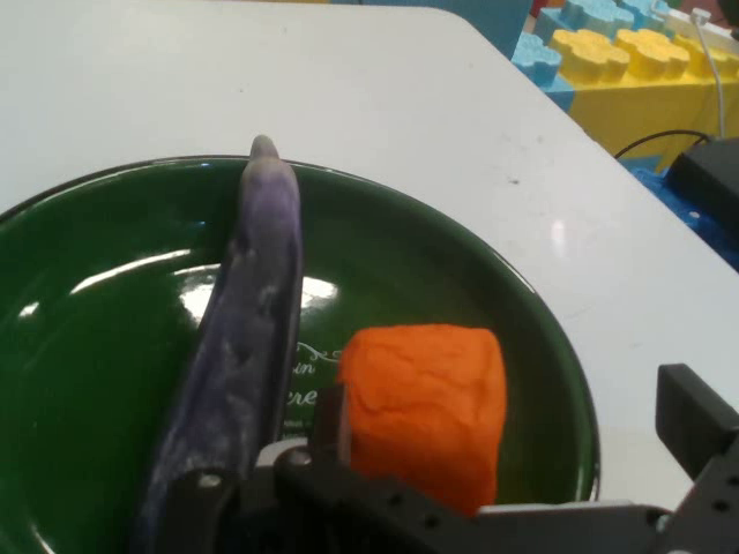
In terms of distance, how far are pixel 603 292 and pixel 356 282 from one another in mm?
128

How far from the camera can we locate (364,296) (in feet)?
0.985

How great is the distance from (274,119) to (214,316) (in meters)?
0.206

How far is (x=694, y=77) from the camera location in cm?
127.3

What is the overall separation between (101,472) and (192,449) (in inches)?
1.91

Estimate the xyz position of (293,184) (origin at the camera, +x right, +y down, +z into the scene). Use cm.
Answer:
(-3.2, -3.8, 28.9)

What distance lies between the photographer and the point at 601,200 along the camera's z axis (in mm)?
412

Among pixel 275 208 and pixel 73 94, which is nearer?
pixel 275 208

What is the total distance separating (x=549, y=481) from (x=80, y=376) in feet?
0.532

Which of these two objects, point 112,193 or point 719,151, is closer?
point 112,193

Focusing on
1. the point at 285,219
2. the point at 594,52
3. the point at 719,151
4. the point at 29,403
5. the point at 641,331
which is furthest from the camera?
the point at 594,52

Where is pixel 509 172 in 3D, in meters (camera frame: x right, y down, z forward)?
(0.082, -0.062, 0.414)

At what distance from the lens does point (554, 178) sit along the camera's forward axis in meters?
0.419

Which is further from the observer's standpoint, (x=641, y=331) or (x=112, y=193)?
(x=641, y=331)

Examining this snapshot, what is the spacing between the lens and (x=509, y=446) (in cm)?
24.9

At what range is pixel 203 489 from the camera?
0.402 ft

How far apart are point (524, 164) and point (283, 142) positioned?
14.7 centimetres

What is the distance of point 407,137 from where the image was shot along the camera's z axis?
1.380 feet

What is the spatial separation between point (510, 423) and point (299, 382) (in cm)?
7.9

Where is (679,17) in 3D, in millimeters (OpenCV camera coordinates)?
(586, -491, 1338)

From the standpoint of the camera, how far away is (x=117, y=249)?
0.284 metres

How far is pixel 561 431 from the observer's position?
0.785ft

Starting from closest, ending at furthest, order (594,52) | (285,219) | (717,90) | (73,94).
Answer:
(285,219), (73,94), (594,52), (717,90)
